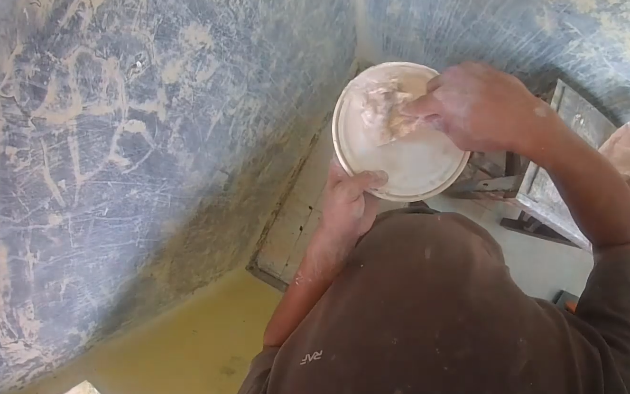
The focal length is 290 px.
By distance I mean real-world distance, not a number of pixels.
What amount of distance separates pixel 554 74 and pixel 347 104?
83.4cm

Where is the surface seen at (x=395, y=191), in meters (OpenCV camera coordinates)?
(0.098, -0.006, 0.347)

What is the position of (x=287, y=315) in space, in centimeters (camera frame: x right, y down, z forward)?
(-4.4, 16.6, 38.9)

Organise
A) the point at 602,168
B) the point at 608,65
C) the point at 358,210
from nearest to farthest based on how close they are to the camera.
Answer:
the point at 602,168 → the point at 358,210 → the point at 608,65

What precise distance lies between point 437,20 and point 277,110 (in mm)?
604

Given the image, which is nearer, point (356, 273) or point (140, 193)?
point (356, 273)

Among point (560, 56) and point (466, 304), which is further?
point (560, 56)

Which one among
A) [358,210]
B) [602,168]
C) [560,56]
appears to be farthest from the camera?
[560,56]

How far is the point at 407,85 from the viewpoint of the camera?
1.106 feet

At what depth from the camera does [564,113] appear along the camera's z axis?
1.786ft

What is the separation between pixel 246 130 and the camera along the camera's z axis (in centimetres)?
76.2

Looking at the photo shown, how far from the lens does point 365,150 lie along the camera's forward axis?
0.355 m

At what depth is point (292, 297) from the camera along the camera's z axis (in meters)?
0.394

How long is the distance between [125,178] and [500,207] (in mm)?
1608

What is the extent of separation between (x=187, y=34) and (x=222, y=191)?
1.646 ft

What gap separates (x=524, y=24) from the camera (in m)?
0.540

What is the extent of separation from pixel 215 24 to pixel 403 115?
1.167ft

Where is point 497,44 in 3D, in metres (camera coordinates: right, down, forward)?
(0.565, -0.487, 0.700)

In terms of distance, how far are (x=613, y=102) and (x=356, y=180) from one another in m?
0.955

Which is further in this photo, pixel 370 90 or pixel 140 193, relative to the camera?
pixel 140 193

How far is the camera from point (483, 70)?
0.220 metres

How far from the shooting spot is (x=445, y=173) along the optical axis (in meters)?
0.344

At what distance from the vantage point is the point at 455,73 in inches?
8.88
